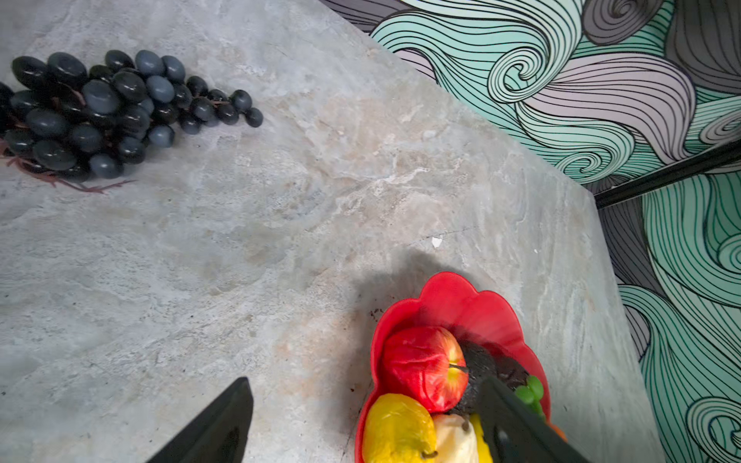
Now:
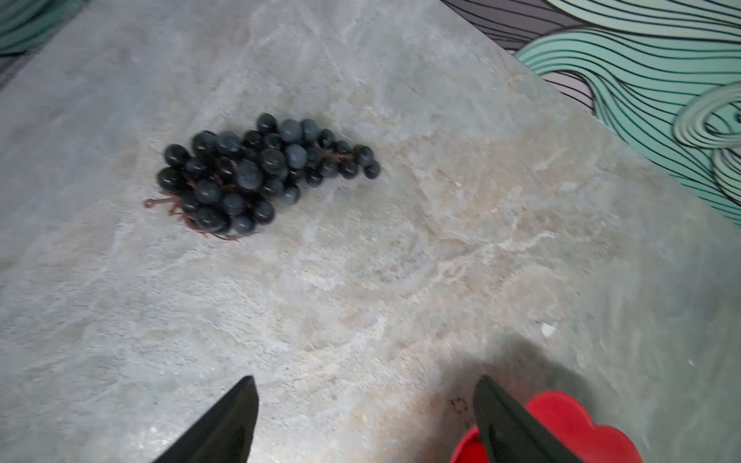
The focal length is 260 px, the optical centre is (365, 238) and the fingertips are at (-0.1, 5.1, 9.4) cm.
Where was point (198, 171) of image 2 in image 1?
[29, 107]
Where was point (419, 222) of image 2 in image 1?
[311, 165]
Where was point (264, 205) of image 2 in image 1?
[129, 140]
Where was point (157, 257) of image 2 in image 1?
out of view
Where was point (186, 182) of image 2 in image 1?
[14, 125]
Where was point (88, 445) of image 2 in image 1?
out of view
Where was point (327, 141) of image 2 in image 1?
[198, 87]
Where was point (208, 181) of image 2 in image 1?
[45, 109]
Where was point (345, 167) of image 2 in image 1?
[223, 111]
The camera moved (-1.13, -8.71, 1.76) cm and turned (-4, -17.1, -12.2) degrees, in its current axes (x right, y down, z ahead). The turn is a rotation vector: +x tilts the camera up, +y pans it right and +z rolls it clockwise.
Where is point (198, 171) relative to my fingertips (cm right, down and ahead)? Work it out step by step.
Match in image 1: (29, 107)
Lens distortion: small
With the camera's turn undone = (29, 107) rotated by (4, 17.1, 12.2) degrees = (200, 72)
Shift in y = 72 − 171 = -99 px
Pixels from centre = 72 − 238 = -166 px
Depth = (focal length × move down − pixels from centre × move ahead) / shift = (260 × (-8.71) − (-166) × 1.76) / (-99) = (-2264.6 − (-292.16)) / (-99) = -1972.44 / (-99) = 19.9 cm
Right of the camera ≈ -12.7 cm
Down from the camera ≈ -4.8 cm
Offset = (right, down, depth) − fingertips = (-12.7, -4.8, 19.9) − (-0.1, 5.1, 9.4) = (-12.6, -9.9, 10.5) cm
Would the fingertips close on that exact spot? no
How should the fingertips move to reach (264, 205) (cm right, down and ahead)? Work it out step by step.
Match in image 1: (129, 140)
Lens distortion: small
With the camera's turn undone = (129, 140) rotated by (4, 17.1, 12.2) degrees = (260, 105)
Shift in y = 105 − 205 = -100 px
Pixels from centre = 105 − 238 = -133 px
Depth = (focal length × move down − pixels from centre × move ahead) / shift = (260 × (-8.71) − (-133) × 1.76) / (-100) = (-2264.6 − (-234.08)) / (-100) = -2030.52 / (-100) = 20.3 cm
Right of the camera ≈ -7.9 cm
Down from the camera ≈ -2.4 cm
Offset = (right, down, depth) − fingertips = (-7.9, -2.4, 20.3) − (-0.1, 5.1, 9.4) = (-7.8, -7.5, 10.9) cm
Would the fingertips close on that exact spot? no
